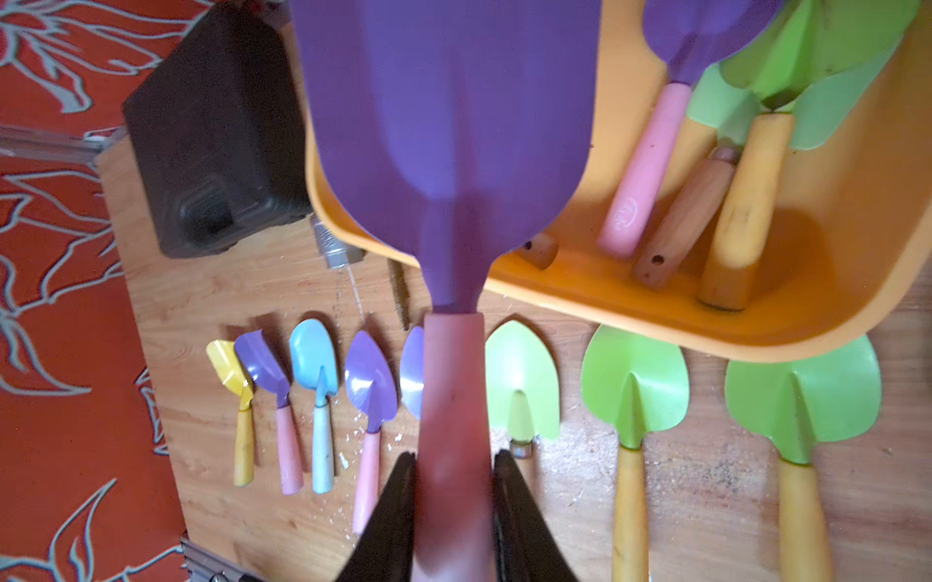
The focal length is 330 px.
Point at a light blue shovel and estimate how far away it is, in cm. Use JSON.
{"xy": [312, 344], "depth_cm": 39.4}
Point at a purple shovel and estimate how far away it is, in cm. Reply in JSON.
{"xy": [250, 346], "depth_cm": 42.4}
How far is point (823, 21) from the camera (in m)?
0.162
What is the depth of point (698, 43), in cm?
20.0
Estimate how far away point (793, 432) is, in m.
0.207
